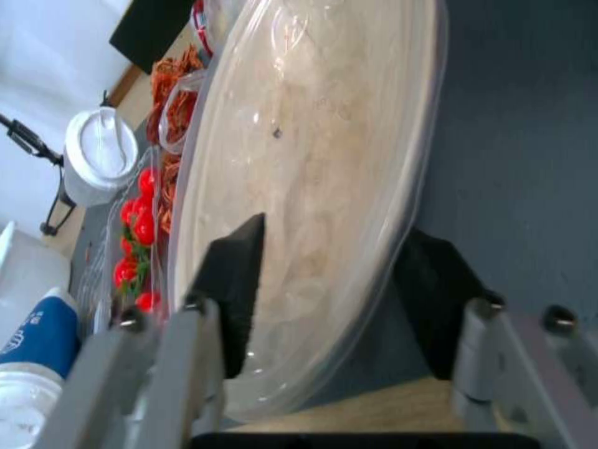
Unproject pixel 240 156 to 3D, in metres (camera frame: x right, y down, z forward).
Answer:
(-0.036, -0.031, 0.182)

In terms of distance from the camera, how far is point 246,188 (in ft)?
0.582

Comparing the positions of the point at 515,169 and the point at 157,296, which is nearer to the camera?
the point at 515,169

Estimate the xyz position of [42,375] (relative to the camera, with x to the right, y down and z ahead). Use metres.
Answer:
(-0.264, 0.116, 0.310)

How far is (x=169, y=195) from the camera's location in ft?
0.926

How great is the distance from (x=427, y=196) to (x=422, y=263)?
5.8cm

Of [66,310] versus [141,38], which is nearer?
[66,310]

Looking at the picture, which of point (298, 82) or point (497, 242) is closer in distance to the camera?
point (497, 242)

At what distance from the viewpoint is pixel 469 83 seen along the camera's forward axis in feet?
0.506

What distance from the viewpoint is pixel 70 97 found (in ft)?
2.416

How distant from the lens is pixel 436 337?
91mm

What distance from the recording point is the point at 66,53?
25.68 inches

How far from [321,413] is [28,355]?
336 mm

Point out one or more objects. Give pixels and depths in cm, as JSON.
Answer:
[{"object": "bowl", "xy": [311, 156], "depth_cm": 16.6}]

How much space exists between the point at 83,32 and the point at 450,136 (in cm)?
74.8

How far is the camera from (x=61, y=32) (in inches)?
24.24

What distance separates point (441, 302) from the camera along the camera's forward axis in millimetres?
90

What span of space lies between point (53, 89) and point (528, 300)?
964mm
